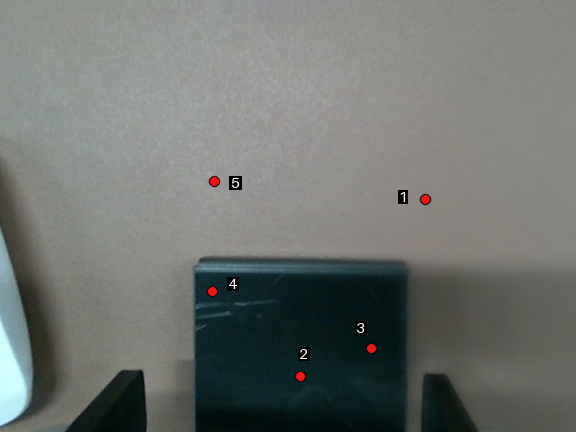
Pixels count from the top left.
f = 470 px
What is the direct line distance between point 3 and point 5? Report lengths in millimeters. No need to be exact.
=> 84
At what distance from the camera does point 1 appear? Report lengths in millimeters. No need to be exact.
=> 170
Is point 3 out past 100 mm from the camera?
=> Yes.
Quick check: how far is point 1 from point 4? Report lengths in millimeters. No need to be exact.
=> 83
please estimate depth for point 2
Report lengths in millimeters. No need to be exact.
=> 163
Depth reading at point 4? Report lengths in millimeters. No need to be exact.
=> 166
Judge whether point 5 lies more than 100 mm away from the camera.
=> Yes.
